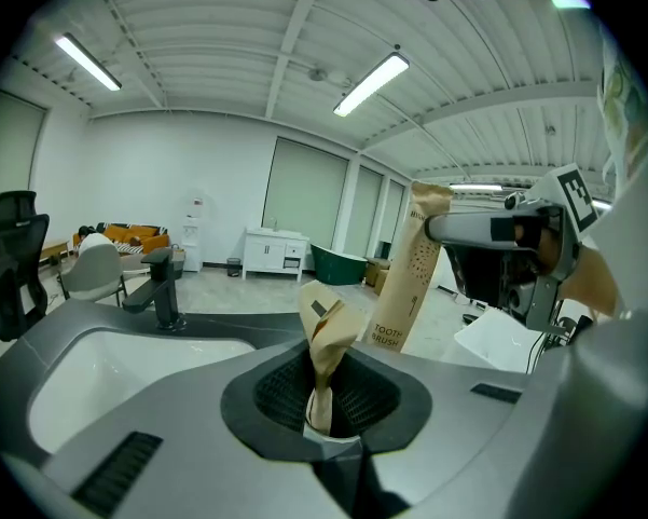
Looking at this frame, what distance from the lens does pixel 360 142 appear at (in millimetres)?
3199

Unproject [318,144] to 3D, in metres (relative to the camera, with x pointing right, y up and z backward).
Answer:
(-0.110, 2.479, -3.105)

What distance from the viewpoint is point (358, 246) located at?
4352 mm

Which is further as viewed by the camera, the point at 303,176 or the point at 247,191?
the point at 303,176

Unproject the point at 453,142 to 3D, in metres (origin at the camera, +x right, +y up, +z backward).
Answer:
(2.389, 2.166, -2.193)

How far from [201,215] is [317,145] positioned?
267.7cm

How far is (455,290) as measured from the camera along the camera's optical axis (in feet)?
13.897

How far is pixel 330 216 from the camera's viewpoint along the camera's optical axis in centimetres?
373.6

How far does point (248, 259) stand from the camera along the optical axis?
8.362 feet

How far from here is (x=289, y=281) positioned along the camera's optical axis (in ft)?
9.898

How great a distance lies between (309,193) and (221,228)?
1917mm

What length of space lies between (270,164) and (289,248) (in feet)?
5.597

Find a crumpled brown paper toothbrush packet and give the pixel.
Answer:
(329, 338)

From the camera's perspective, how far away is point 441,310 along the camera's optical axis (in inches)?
116.50

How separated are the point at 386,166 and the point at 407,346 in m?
4.280

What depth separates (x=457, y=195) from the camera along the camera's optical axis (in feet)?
14.225

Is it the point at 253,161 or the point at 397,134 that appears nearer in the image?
the point at 397,134
